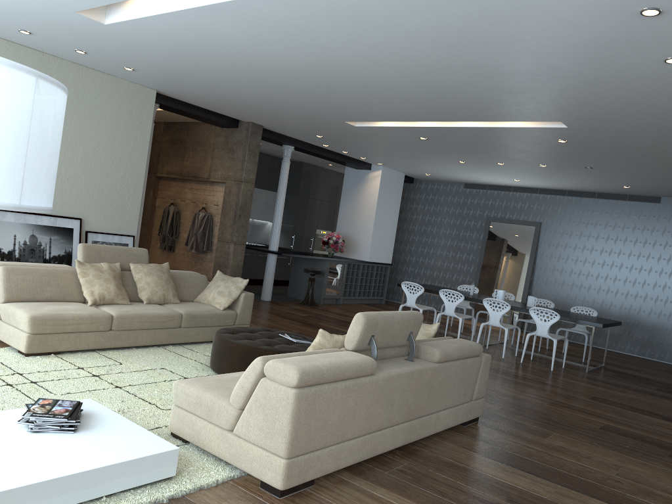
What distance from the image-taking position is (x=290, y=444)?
305cm

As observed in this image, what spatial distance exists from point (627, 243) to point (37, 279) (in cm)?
1007

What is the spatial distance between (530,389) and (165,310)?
162 inches

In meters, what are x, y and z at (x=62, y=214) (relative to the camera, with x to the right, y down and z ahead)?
(-3.37, -0.46, 7.17)

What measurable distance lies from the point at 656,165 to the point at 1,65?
330 inches

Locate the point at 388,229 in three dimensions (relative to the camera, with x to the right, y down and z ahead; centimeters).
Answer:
(117, -50, 1295)

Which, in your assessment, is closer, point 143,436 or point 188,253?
point 143,436

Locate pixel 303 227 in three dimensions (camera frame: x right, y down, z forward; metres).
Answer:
(-0.80, -0.59, 14.11)

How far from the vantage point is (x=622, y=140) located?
22.3 feet

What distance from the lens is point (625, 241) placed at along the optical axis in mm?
11104

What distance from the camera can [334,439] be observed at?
3.35 meters

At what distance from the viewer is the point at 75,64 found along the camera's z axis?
7.04 meters

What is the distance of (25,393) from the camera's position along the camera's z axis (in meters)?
4.00

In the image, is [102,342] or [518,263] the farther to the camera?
[518,263]

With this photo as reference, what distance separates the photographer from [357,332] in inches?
148

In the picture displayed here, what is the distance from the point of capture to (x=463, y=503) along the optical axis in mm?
3354

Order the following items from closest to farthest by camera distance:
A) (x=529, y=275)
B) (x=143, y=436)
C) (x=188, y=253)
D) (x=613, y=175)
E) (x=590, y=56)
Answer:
(x=143, y=436)
(x=590, y=56)
(x=613, y=175)
(x=188, y=253)
(x=529, y=275)

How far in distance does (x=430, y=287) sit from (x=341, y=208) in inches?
138

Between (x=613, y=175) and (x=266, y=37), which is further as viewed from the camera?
(x=613, y=175)

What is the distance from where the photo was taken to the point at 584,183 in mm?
10604

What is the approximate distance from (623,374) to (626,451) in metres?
4.24

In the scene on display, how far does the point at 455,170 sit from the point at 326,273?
3238mm

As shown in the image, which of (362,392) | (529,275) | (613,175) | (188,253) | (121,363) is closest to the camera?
(362,392)
